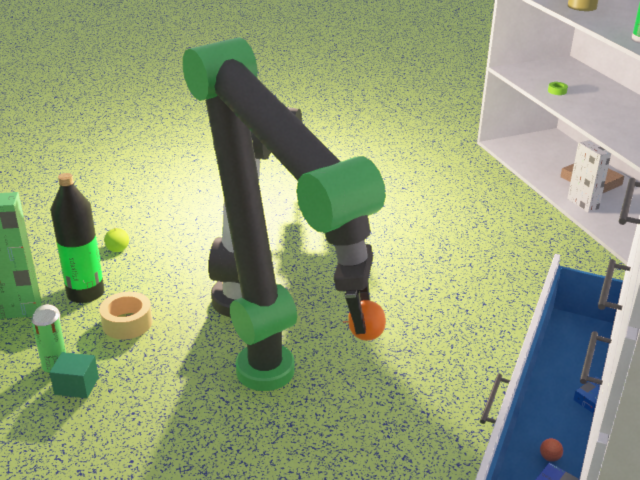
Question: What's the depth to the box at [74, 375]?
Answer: Approx. 1.64 metres.

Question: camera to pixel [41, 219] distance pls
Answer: Approx. 2.24 metres.

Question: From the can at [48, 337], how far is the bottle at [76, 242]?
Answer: Approx. 0.25 metres.

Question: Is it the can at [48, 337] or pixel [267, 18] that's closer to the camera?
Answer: The can at [48, 337].

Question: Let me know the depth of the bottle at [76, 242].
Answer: Approx. 1.84 metres.

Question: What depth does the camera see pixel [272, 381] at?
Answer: Approx. 1.68 metres.

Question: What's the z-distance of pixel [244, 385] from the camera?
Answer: Approx. 1.70 metres.

